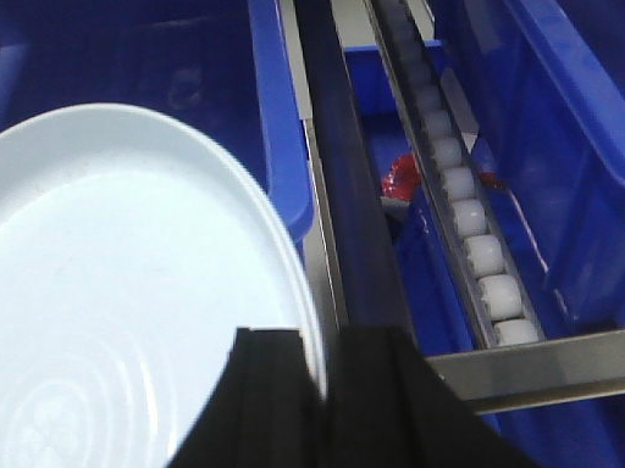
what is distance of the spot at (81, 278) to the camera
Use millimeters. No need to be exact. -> 165 mm
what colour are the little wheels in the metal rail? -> they're white.
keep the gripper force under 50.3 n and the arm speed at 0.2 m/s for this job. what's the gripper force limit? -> 50.3 n
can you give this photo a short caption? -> dish held over bins on a rack
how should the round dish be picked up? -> grip it gently by the rim
